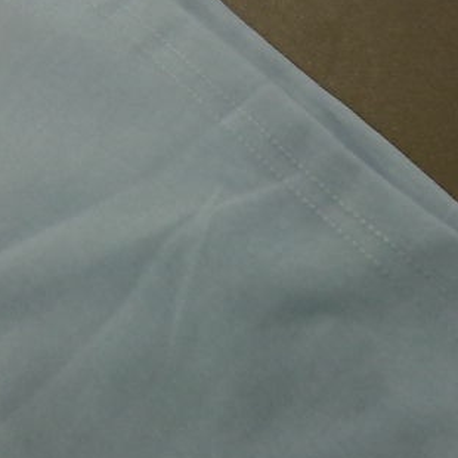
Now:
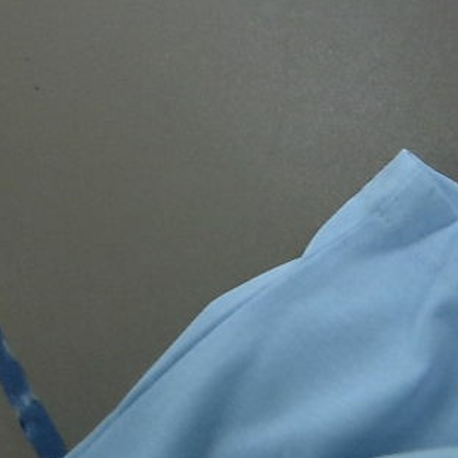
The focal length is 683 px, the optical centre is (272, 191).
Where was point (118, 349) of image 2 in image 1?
out of view
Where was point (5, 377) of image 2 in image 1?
out of view
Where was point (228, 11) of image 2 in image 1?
out of view
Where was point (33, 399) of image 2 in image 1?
out of view
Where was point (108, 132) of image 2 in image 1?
out of view
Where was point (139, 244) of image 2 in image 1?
out of view
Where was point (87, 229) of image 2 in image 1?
out of view
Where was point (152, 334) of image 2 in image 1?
out of view
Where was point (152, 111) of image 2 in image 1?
out of view
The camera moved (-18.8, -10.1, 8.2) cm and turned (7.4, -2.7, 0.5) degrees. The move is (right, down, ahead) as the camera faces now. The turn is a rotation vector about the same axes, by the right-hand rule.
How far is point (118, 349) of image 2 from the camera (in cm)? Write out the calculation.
In image 1: out of view, so can't triangulate
Depth ≈ 24.0 cm
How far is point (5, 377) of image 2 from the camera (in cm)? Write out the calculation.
In image 1: out of view, so can't triangulate
Depth ≈ 24.9 cm
